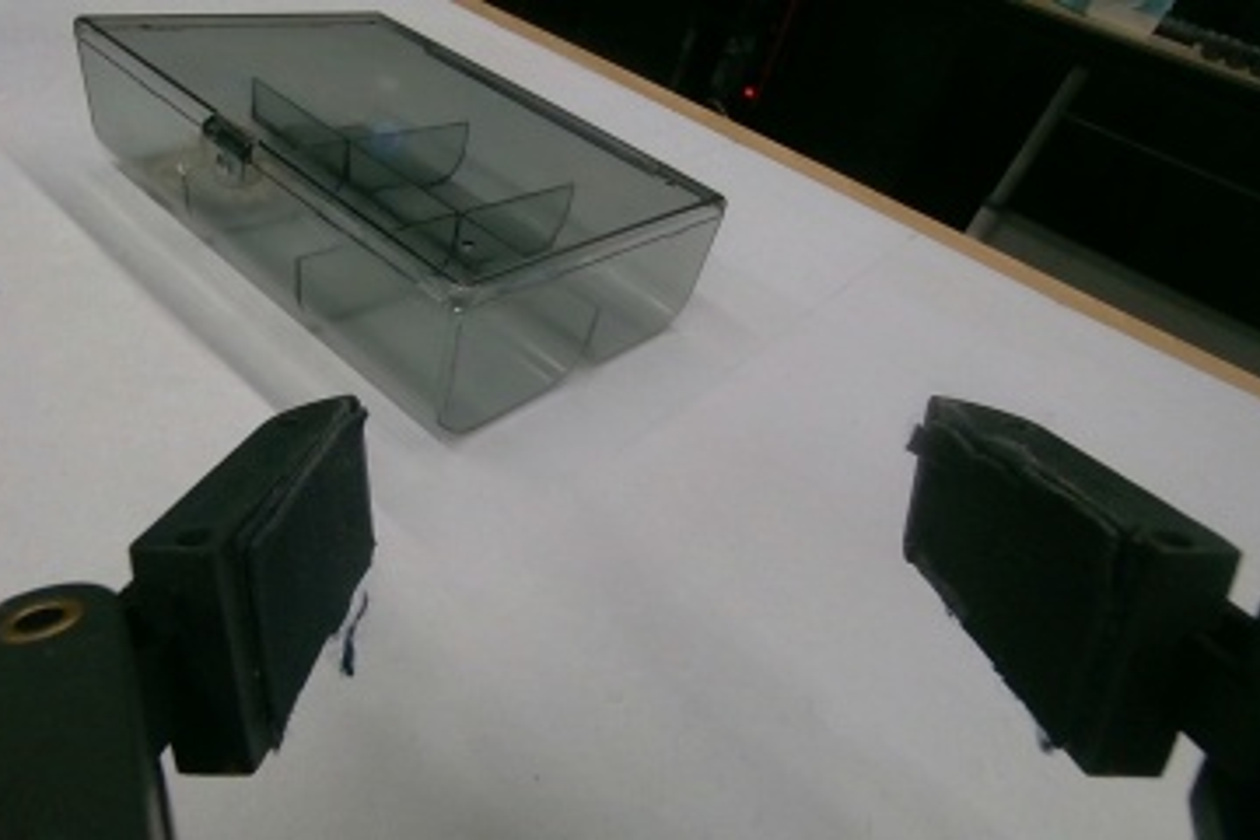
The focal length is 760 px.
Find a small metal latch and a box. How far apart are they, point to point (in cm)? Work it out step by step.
Small metal latch: at (229, 145), depth ≈ 20.4 cm
Box: at (470, 236), depth ≈ 25.1 cm
Gap in the image plane ≈ 6.0 cm
Depth gap = 25.1 - 20.4 = 4.7 cm
Total distance = √(gap in the image plane² + depth gap²) = √(6.0² + 4.7²) = 7.6 cm
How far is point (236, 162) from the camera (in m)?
0.206
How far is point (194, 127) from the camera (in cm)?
21.3
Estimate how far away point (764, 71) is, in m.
1.909
